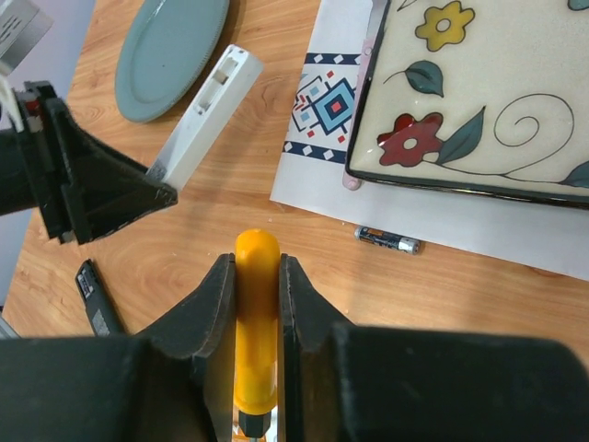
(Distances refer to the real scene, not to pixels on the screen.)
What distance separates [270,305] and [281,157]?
210 millimetres

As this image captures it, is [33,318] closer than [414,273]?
No

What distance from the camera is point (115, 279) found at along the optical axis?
453 mm

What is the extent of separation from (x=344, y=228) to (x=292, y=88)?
0.471 feet

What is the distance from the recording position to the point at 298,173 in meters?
0.31

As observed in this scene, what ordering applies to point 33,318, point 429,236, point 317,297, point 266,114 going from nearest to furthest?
point 317,297 < point 429,236 < point 266,114 < point 33,318

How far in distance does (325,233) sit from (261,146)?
111 millimetres

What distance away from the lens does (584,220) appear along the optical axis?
20.7cm

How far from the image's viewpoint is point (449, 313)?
237mm

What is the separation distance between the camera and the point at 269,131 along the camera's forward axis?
357mm

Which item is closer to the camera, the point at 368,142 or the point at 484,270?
the point at 484,270

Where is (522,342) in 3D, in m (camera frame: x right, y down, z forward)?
(0.019, 0.010, 0.036)

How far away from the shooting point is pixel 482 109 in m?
0.24

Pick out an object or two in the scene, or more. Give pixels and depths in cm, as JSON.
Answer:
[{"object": "screwdriver", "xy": [256, 304], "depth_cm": 13.2}, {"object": "patterned placemat", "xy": [495, 230], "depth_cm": 22.9}, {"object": "floral plate", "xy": [513, 101], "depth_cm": 23.1}]

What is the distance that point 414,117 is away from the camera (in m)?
0.26

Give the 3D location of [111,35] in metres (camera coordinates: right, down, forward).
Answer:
(-0.303, -0.308, 0.622)

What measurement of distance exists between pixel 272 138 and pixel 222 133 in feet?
0.23

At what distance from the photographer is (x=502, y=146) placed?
8.90 inches
